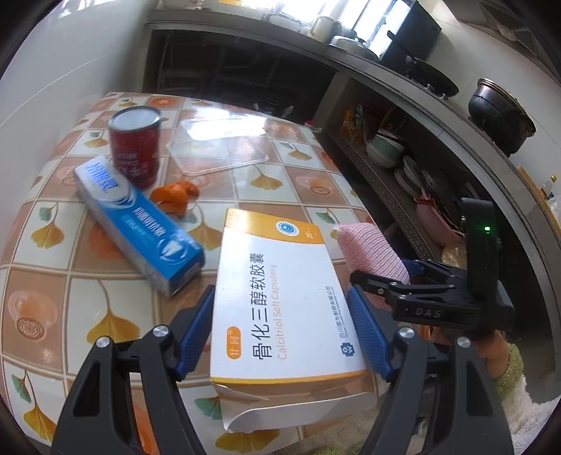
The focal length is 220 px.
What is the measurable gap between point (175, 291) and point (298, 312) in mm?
115

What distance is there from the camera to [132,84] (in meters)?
0.657

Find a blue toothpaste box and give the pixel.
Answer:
(136, 221)

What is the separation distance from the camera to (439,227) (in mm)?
605

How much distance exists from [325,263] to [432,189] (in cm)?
75.3

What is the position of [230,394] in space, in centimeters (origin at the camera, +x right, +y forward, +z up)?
(-2.1, 7.1, -6.7)

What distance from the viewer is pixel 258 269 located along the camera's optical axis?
0.358 ft

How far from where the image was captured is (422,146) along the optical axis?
96.5 centimetres

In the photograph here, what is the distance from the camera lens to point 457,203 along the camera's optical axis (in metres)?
0.714

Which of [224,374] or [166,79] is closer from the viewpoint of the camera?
[224,374]

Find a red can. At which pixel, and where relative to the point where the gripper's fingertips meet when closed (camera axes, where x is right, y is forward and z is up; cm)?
(135, 146), offset (-14.7, 3.9, 12.6)

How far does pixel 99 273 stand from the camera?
0.146 meters

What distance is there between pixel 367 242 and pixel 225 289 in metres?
0.158

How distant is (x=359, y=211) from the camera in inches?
14.12

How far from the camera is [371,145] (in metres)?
0.852

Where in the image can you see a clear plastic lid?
(217, 143)

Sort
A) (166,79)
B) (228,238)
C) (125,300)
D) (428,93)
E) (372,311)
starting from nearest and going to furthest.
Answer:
(372,311)
(228,238)
(125,300)
(428,93)
(166,79)

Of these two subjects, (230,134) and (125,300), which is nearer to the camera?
(125,300)

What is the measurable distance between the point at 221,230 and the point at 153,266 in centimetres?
9.9

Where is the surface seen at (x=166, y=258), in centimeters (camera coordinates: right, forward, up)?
(-9.0, 15.2, -1.8)
